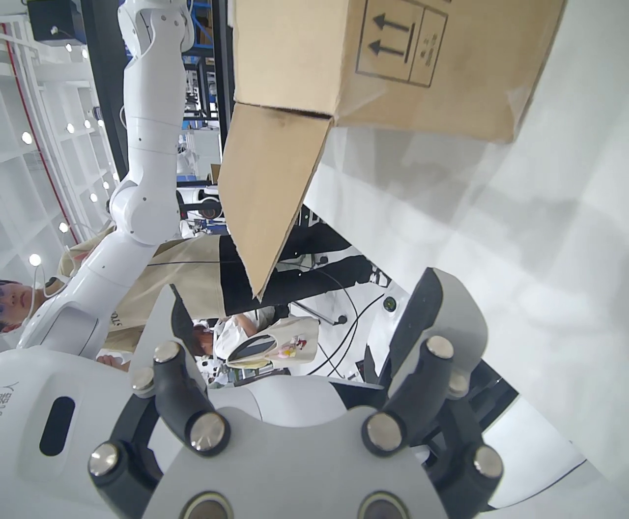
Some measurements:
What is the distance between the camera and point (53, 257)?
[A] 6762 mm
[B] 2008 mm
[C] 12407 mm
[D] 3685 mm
[D] 3685 mm
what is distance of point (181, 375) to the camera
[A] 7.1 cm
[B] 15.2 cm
[A] 7.1 cm
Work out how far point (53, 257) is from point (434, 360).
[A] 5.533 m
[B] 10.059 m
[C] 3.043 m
[A] 5.533 m
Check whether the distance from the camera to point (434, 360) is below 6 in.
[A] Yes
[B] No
[A] Yes
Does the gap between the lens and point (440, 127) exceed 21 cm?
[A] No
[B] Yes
[A] No
